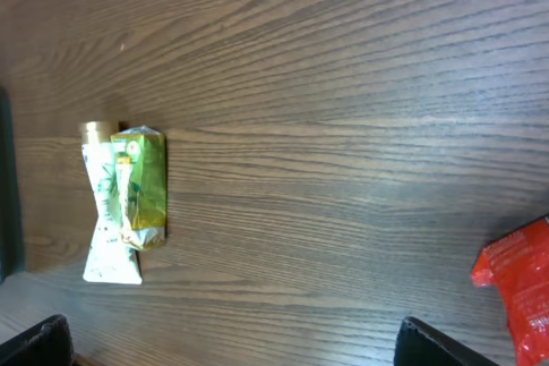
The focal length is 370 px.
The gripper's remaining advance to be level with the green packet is 12.0 inches.
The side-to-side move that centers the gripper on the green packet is 4.2 inches left.
